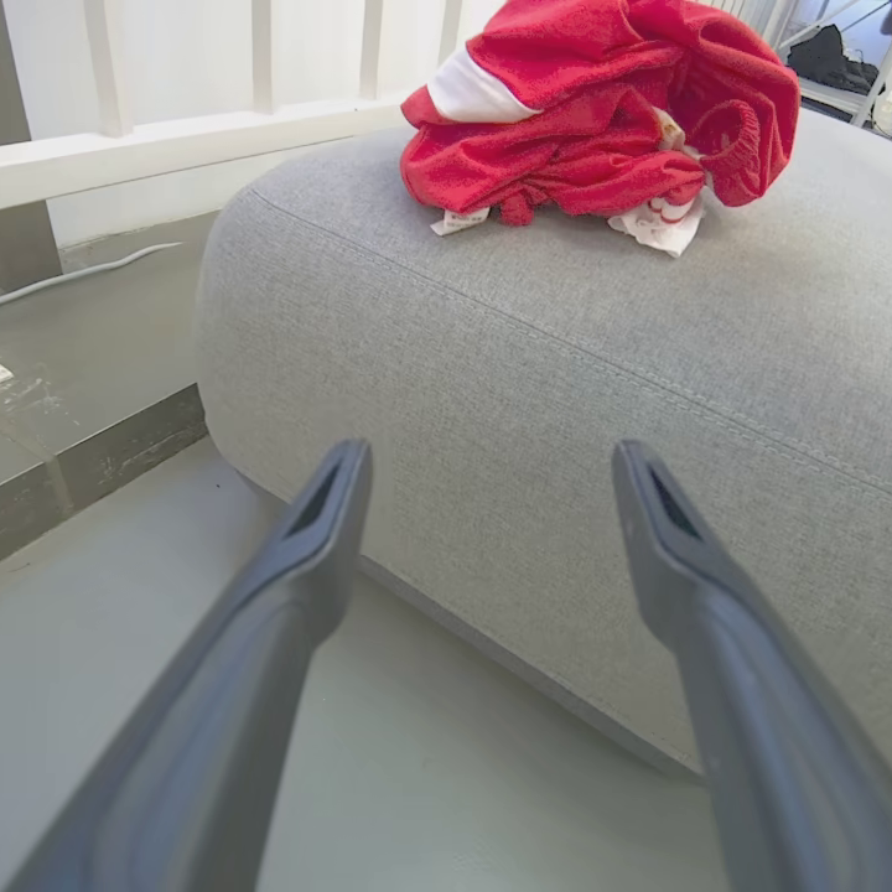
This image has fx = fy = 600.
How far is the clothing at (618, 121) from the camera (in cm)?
35.1
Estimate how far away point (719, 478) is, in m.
0.29
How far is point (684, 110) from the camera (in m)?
0.35
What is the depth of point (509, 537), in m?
0.35
